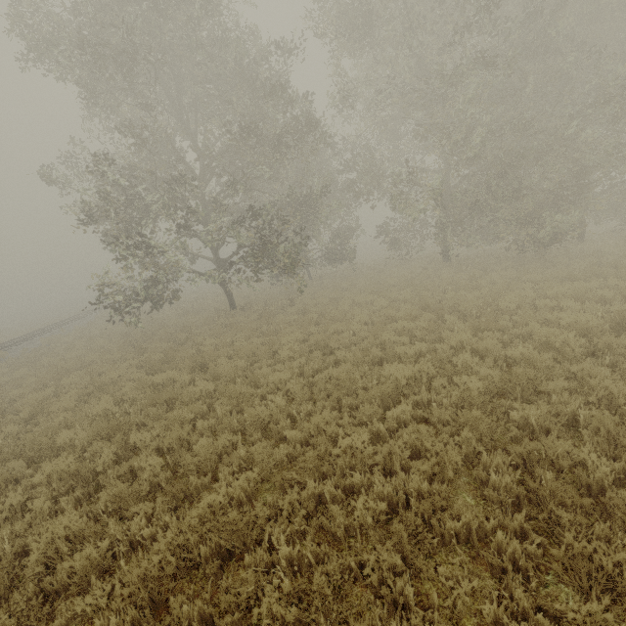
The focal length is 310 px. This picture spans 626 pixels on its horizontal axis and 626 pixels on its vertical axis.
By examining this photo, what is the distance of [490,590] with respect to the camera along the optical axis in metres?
3.05

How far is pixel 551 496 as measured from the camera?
356cm

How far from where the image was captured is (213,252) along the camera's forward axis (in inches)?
689

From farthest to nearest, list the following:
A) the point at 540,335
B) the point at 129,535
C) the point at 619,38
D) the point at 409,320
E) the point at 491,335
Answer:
the point at 619,38, the point at 409,320, the point at 491,335, the point at 540,335, the point at 129,535

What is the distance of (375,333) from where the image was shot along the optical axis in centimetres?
986

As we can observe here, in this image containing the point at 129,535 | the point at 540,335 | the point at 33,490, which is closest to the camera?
the point at 129,535

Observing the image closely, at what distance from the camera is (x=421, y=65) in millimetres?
15969

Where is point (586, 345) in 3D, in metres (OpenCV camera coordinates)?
(5.96, 0.71, 6.82)

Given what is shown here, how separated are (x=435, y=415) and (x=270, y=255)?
10392 mm

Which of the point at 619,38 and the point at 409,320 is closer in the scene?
the point at 409,320

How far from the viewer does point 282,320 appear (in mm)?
13766

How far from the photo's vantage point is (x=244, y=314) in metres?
17.6

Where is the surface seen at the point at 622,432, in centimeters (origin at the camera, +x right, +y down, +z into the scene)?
(390, 151, 394)

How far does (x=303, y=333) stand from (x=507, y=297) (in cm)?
716

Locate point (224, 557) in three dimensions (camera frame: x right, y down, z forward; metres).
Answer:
(-1.14, 3.13, 4.02)

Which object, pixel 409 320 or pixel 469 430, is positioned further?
pixel 409 320

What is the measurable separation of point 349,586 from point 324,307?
12210mm

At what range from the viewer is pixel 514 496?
13.0 feet

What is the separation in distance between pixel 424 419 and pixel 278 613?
157 inches

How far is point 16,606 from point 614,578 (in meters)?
6.20

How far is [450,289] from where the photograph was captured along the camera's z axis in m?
14.4

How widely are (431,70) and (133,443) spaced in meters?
16.5
